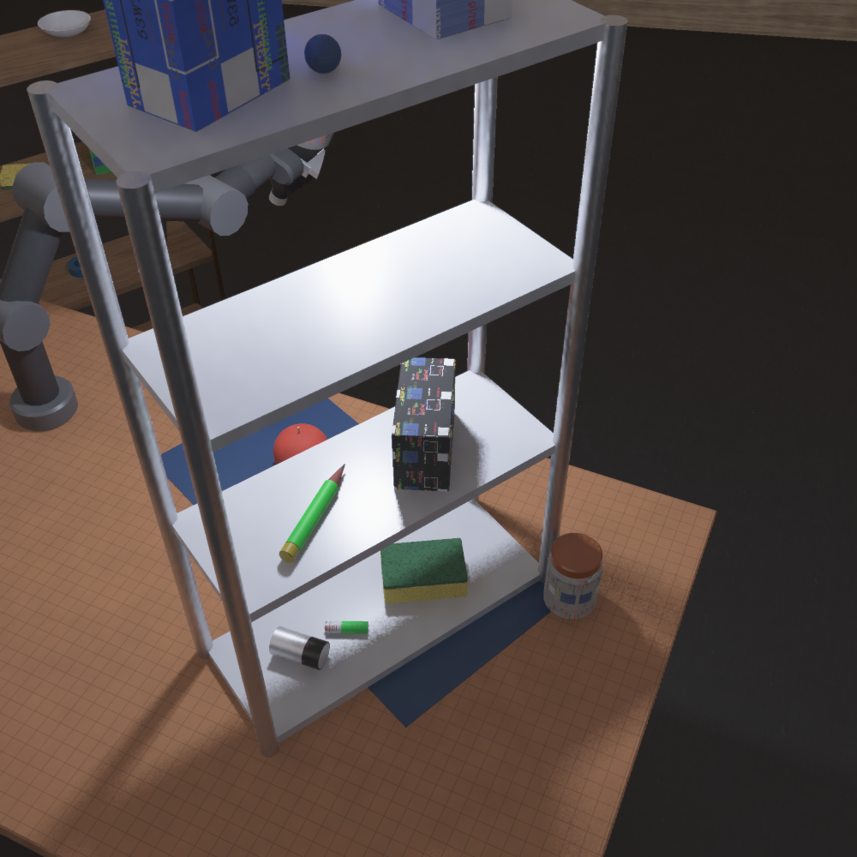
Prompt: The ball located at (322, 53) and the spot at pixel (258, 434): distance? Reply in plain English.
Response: Roughly 31.9 inches in a straight line.

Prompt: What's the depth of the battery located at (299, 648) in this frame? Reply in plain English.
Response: I'd estimate 44.1 inches.

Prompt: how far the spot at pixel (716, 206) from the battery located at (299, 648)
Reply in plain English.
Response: Roughly 90.7 inches.

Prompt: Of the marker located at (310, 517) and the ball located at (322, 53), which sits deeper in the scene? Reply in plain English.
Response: I'd go with the marker.

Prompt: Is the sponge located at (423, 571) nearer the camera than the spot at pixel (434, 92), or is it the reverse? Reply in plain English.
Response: Should be the spot at pixel (434, 92).

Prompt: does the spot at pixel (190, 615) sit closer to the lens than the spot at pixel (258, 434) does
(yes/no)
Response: Yes.

